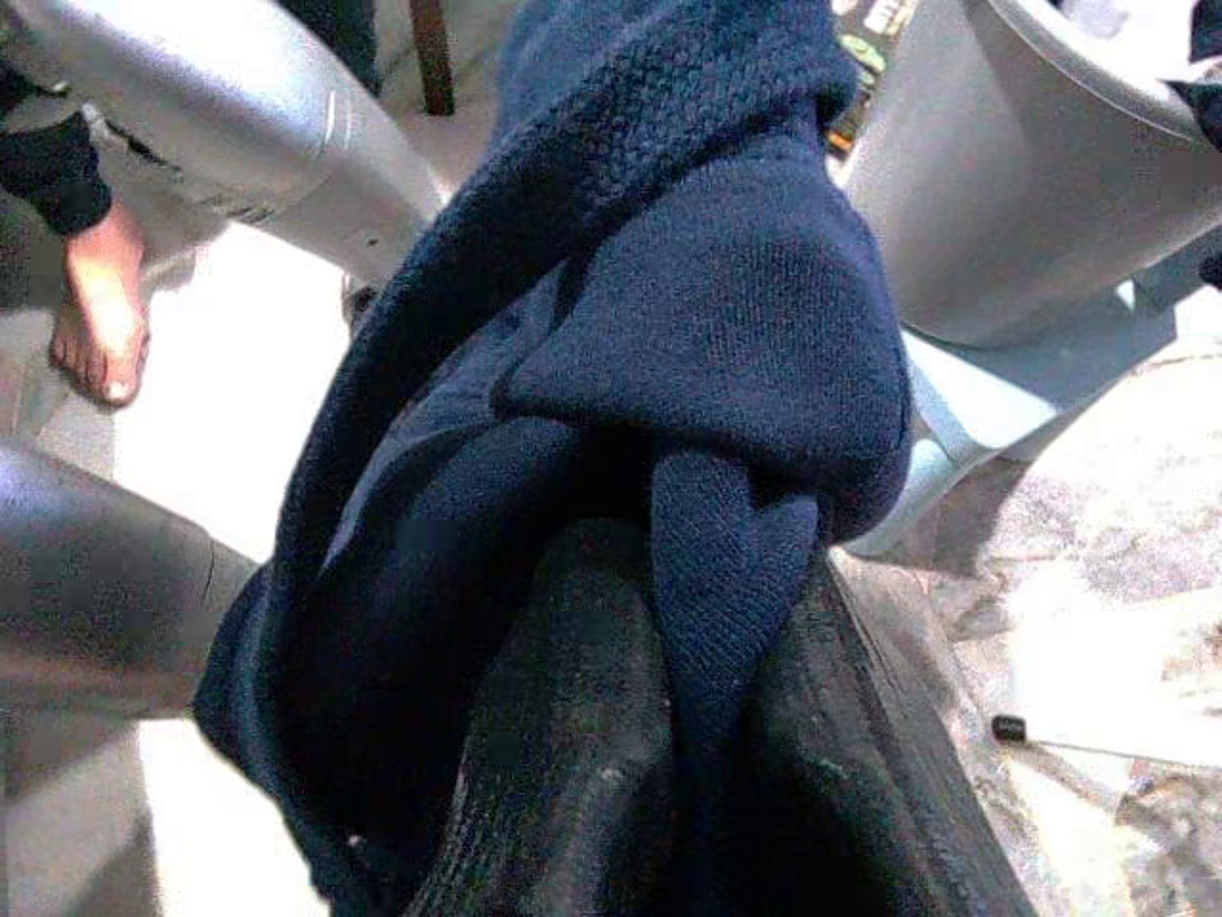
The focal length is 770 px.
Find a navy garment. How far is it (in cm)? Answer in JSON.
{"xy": [680, 367], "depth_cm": 7.0}
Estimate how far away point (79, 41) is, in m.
0.263
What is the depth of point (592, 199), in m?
0.075
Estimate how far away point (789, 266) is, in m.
0.072
